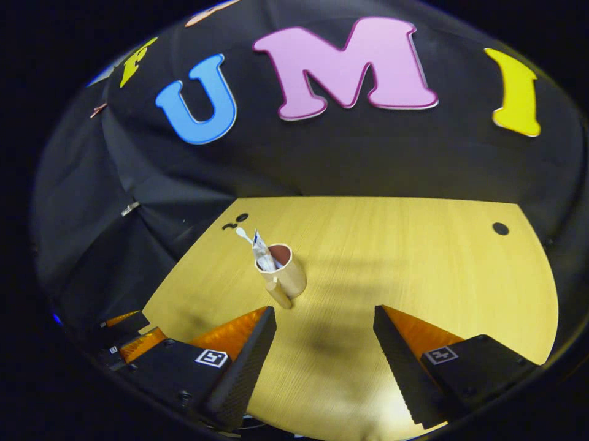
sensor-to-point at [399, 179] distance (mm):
471
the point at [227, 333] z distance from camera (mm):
100
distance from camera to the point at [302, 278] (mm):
388
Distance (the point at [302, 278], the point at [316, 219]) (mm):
244
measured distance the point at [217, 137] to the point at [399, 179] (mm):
545
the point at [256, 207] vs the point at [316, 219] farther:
point at [256, 207]
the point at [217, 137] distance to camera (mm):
521
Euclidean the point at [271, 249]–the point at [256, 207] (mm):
399
